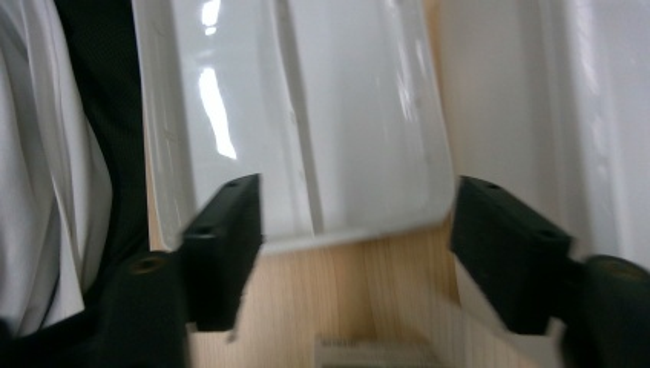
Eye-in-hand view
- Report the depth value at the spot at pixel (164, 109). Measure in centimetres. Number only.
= 21.7
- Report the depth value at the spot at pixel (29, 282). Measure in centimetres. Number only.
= 20.3
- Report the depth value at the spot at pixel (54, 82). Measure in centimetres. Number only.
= 22.5
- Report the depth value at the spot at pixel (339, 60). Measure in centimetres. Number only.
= 22.4
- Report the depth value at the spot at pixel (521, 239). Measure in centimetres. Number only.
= 7.0
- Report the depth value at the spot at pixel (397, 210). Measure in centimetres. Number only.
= 21.9
